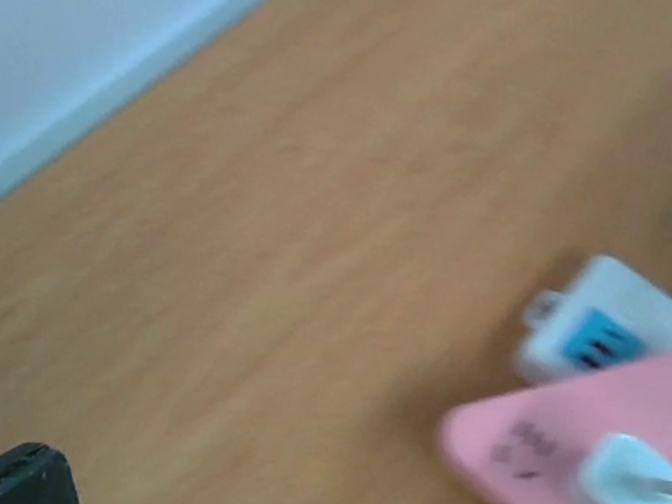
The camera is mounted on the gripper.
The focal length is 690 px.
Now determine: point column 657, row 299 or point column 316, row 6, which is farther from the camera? point column 316, row 6
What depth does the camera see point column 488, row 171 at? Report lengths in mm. 427
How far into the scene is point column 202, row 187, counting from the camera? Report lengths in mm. 433
